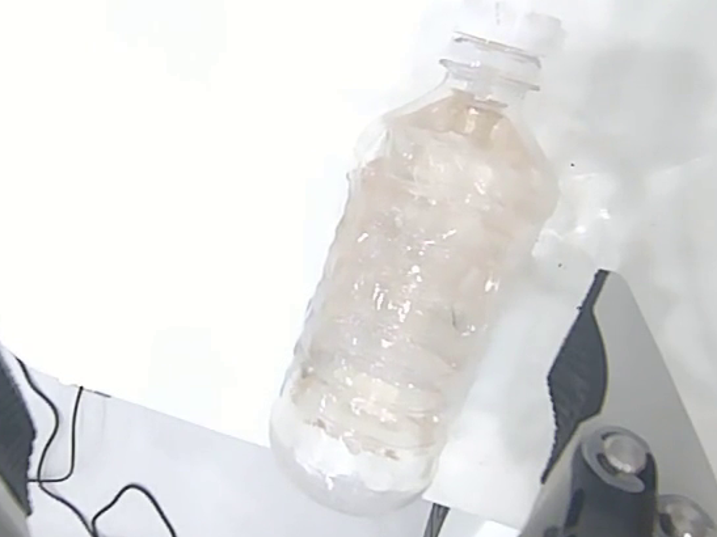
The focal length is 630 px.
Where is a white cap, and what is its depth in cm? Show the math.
Pixel: (496, 22)
Edges: (459, 10), (560, 41)
Apparent size = sqrt((560 - 459)**2 + (41 - 10)**2) = 106 px
Physical size ~ 3.6 cm
Distance = focal length * physical size / apparent size = 630 * 3.6 / 106 = 21.4 cm
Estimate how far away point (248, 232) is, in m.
0.274
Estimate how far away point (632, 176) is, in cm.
22.0
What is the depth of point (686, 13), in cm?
19.9
